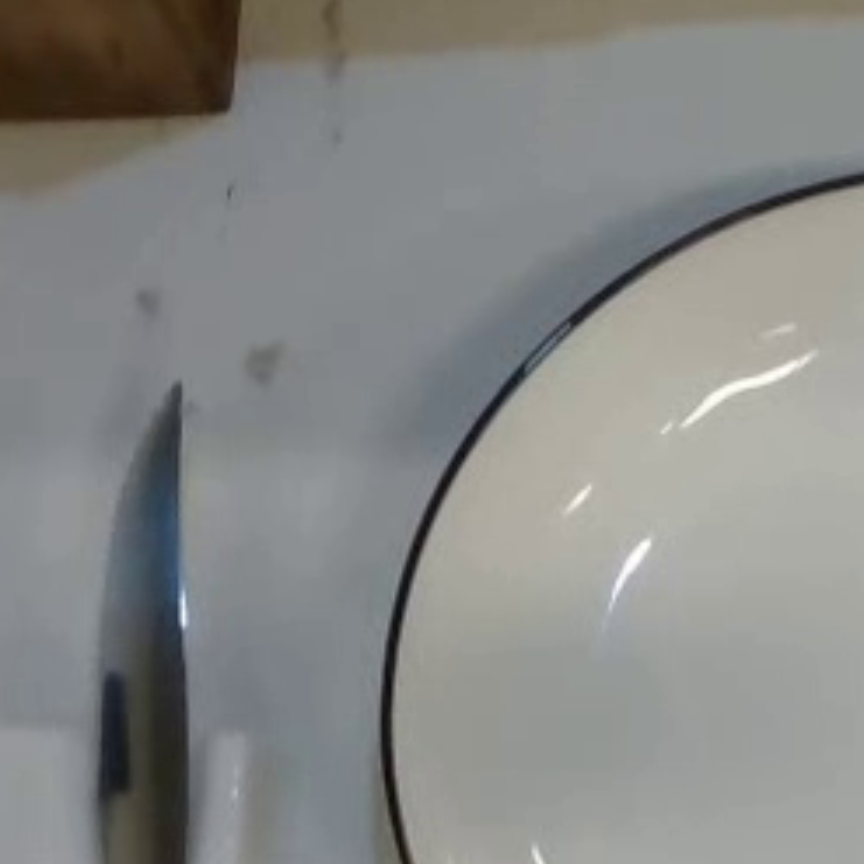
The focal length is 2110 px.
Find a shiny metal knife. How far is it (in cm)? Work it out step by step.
Pixel: (145, 599)
Endpoints: (99, 802), (187, 802)
Apparent size = 187 - 99 = 88 px
Real size ≈ 1.5 cm
Depth = focal length * real size / apparent size = 2110 * 1.5 / 88 = 36.0 cm
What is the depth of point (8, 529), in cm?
39.9
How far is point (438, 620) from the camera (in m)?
0.349
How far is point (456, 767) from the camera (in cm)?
34.7
